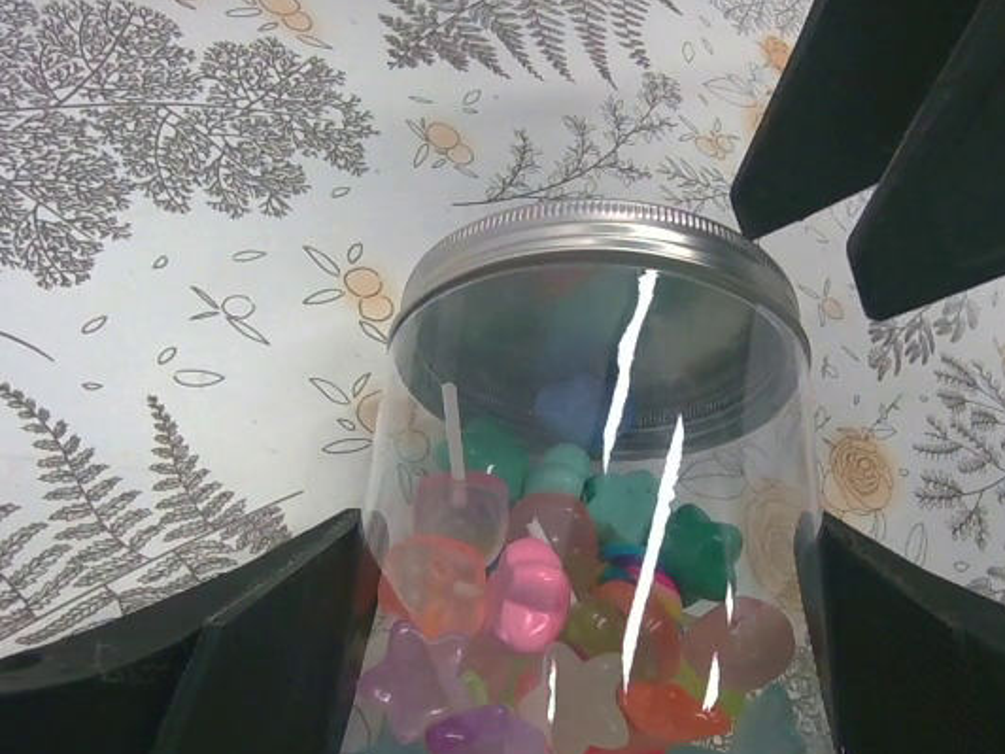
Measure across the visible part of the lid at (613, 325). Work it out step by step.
True size: about 7.2 cm
Endpoints: (406, 292), (806, 357)
Size in pixels = sqrt((806 - 406)^2 + (357 - 292)^2) = 405 px
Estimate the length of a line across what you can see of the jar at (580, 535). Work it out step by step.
True size: about 7.4 cm
Endpoints: (363, 523), (810, 548)
Size in pixels = sqrt((810 - 363)^2 + (548 - 523)^2) = 448 px
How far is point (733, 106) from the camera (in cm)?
29.5
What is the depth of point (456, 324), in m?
0.12
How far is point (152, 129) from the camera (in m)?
0.18
